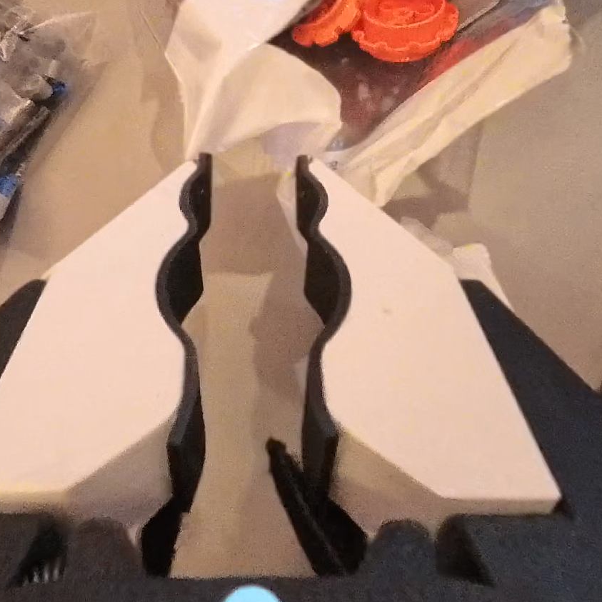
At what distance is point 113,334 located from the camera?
0.274 feet

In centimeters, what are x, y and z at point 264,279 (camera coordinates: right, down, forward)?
(-1.7, -1.1, 24.0)

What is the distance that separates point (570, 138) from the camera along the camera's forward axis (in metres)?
0.252

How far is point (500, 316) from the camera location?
0.298 ft

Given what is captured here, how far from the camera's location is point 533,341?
0.087 meters

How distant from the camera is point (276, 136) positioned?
0.510 feet

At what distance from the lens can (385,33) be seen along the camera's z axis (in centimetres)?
15.8

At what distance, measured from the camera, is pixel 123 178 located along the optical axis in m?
0.240

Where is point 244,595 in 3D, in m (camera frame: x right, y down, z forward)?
(-0.006, 0.026, 0.055)

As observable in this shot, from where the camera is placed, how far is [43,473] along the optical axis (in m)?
0.066

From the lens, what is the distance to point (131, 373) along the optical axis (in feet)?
0.256

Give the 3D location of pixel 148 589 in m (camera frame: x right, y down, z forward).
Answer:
(-0.014, 0.025, 0.054)
